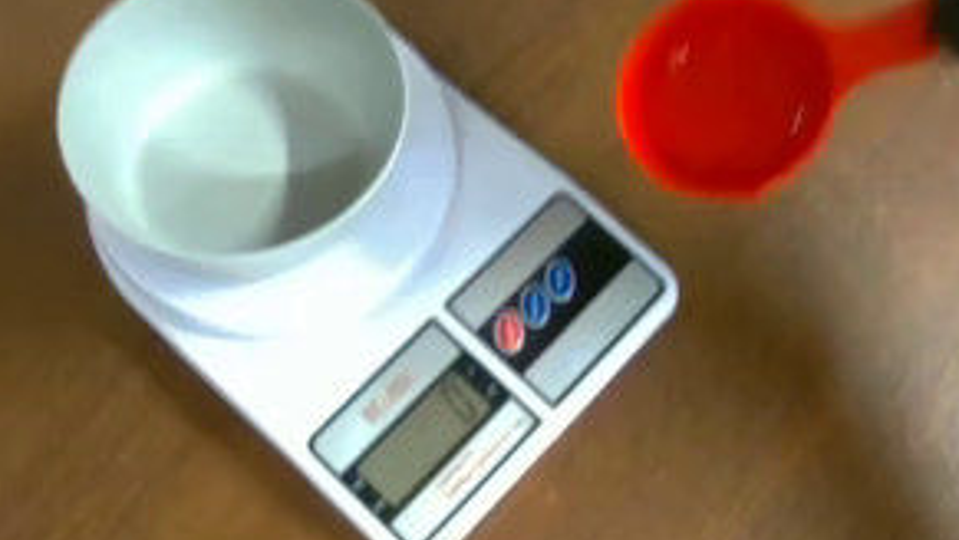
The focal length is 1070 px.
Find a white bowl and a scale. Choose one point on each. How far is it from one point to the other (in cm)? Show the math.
White bowl: pixel (238, 83), depth ≈ 41.4 cm
Scale: pixel (413, 357), depth ≈ 39.3 cm
Difference across the image ≈ 12.4 cm
Depth difference = 41.4 − 39.3 = 2.1 cm
Distance = √(difference across the image² + depth difference²) = √(12.4² + 2.1²) = 12.6 cm
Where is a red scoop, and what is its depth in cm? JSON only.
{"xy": [743, 74], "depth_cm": 29.4}
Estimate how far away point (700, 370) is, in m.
0.409
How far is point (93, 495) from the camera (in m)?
0.399
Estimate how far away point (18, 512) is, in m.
0.398
